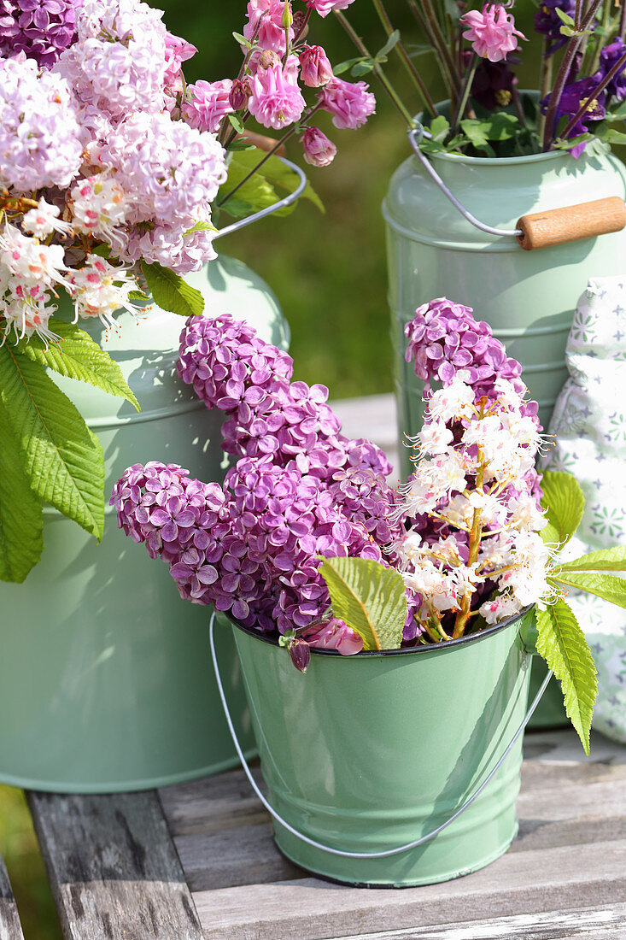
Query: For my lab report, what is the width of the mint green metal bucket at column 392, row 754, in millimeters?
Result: 121 millimeters
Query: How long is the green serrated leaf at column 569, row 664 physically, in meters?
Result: 0.069 meters
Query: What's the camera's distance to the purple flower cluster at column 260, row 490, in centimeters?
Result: 71.9 centimeters
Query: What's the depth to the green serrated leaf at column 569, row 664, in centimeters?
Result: 75.1 centimeters
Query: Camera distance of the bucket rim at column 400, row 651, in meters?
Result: 0.726 meters
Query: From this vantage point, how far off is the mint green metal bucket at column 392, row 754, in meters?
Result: 0.753 meters
